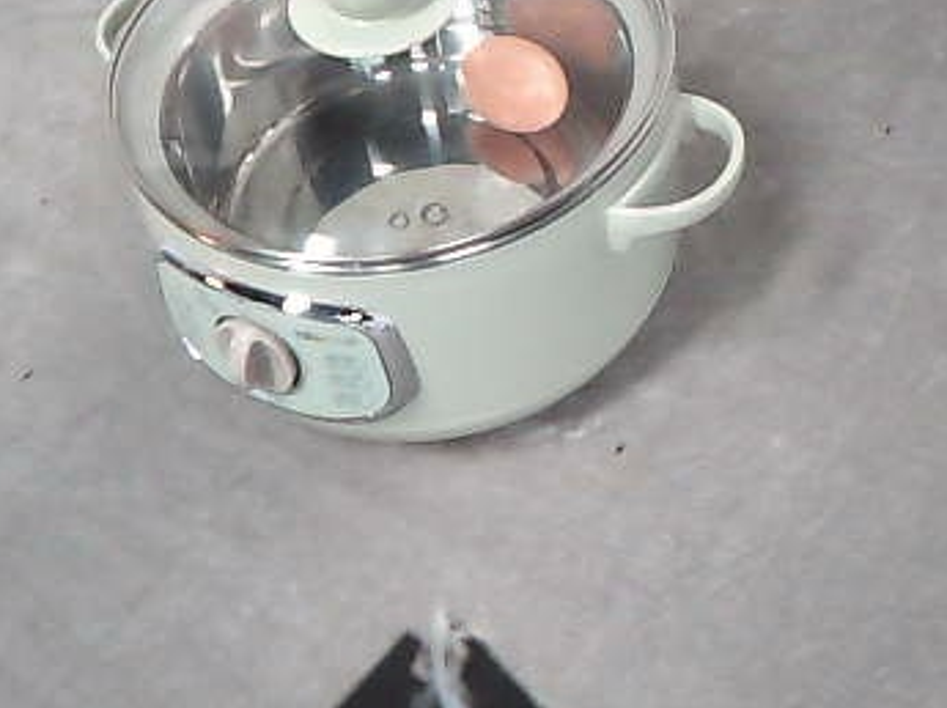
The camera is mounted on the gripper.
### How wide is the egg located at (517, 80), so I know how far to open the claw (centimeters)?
5.1 centimetres

